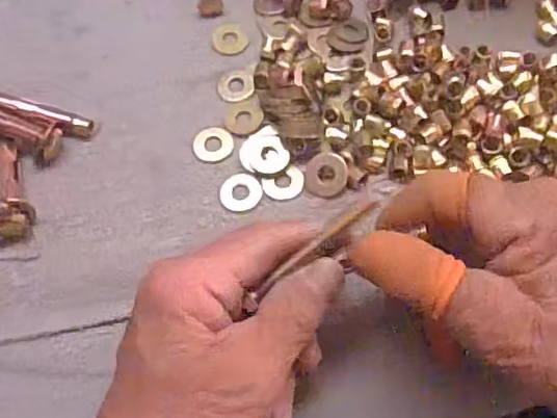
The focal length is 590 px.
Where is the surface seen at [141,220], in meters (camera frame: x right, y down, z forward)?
(-0.066, 0.006, 0.286)

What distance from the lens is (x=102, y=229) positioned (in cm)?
28.3

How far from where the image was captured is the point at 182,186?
0.967ft

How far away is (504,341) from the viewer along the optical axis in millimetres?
191

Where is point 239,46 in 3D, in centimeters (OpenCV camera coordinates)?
(-2.2, -9.0, 32.9)

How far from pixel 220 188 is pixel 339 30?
11.6 cm

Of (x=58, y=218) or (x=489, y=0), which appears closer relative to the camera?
(x=58, y=218)

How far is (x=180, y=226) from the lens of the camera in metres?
0.284

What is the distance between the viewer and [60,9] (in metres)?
0.345

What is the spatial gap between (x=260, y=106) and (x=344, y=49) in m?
0.060

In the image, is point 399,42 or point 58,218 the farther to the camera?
point 399,42

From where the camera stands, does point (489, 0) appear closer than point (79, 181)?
No

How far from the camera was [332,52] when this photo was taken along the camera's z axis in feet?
1.065

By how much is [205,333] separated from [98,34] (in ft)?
0.694

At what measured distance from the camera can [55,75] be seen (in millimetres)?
321

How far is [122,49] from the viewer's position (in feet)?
1.087

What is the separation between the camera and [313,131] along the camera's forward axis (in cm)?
29.8

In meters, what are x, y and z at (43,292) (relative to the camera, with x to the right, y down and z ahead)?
(-0.105, 0.037, 0.265)

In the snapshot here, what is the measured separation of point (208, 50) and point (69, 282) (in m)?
0.146

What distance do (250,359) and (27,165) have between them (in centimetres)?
16.6
